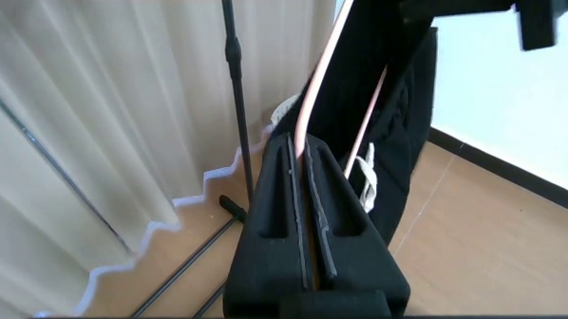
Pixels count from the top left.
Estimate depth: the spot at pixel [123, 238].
Somewhere near 108.6 cm.

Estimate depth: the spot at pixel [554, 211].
Somewhere near 133.8 cm.

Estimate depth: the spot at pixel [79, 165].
Somewhere near 81.7 cm.

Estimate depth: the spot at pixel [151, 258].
Somewhere near 119.5 cm.

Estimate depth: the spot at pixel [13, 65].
Somewhere near 59.8 cm.

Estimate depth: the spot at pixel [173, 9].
Somewhere near 80.8 cm.

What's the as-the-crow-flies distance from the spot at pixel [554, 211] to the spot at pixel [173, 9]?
About 166.6 cm apart.

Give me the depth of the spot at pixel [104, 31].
Somewhere near 70.2 cm.

